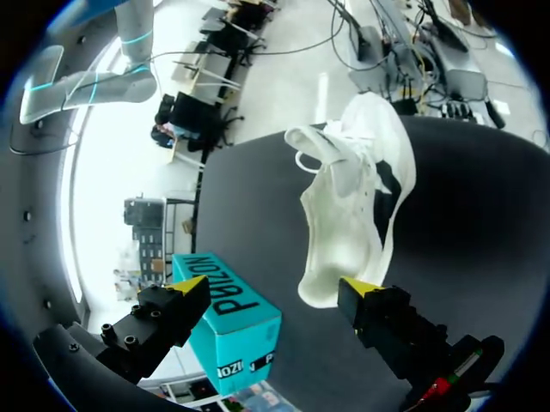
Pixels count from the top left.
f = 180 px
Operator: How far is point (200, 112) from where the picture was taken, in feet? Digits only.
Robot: 6
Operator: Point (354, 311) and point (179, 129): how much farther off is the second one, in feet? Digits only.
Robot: 6
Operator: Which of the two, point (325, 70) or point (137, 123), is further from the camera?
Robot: point (137, 123)
